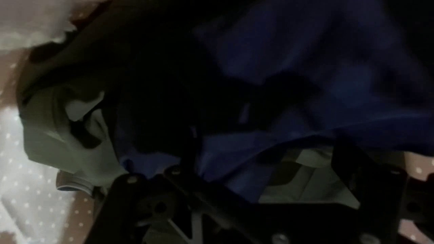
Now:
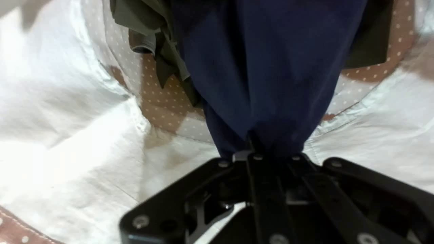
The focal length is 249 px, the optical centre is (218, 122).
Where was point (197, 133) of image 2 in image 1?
out of view
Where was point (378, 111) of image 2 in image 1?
out of view
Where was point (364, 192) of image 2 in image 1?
on the gripper
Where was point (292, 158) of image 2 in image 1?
on the gripper
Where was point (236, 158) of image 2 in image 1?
on the gripper
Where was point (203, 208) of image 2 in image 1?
on the gripper
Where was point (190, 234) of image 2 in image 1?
on the gripper
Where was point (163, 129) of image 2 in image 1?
out of view
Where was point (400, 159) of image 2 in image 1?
out of view
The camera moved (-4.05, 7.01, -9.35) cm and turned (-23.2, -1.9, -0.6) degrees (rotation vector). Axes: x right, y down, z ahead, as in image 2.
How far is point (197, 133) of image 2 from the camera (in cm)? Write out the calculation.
In image 1: out of view, so can't triangulate
Depth ≈ 39.2 cm
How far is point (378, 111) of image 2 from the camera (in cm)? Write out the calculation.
In image 1: out of view, so can't triangulate
Depth ≈ 31.8 cm
